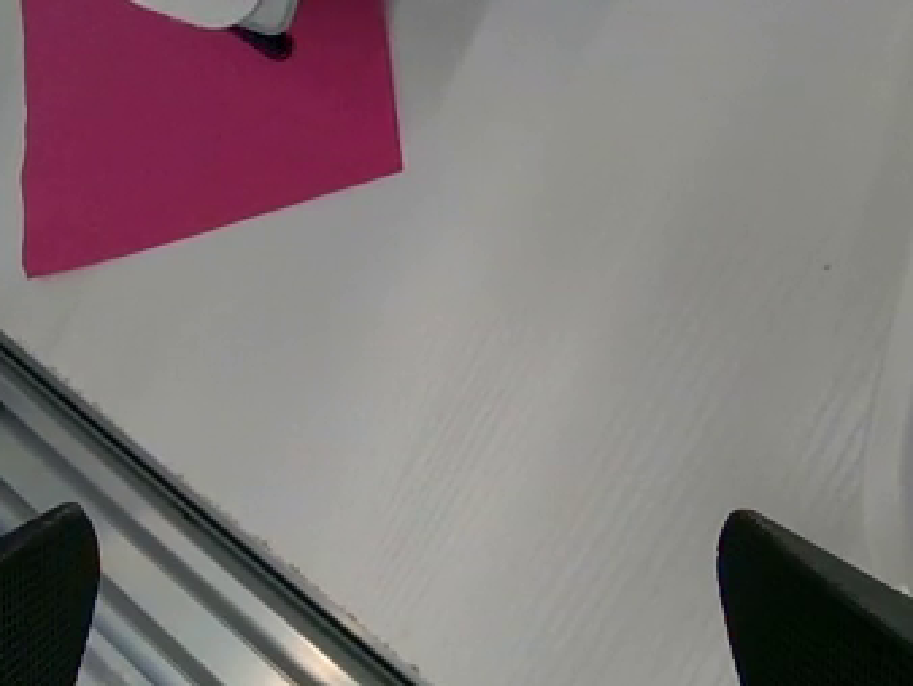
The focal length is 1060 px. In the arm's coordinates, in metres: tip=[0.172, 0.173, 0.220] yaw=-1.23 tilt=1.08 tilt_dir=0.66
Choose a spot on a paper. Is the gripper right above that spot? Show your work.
Paper: pixel (166, 136)
Where the gripper would land: (746, 527)
Offset right in the image ≈ -0.242 m
Offset up in the image ≈ 0.167 m
Image right, in the arm's axes = (cos(yaw), sin(yaw)) = (cos(-1.23), sin(-1.23)) = (0.334, -0.942)
Image up, in the arm's axes = (-sin(yaw), cos(yaw)) = (0.942, 0.334)
Move = offset right * image right + offset up * image up = -0.242 * (0.334, -0.942) + 0.167 * (0.942, 0.334) = (0.076, 0.284) m
New position = tip + move = (0.172, 0.173) + (0.076, 0.284) = (0.248, 0.457) m
Length of the move = sqrt(0.076^2 + 0.284^2) = 0.294 m
Lined up (within 0.02 m)? 0.294 >= 0.02, so no
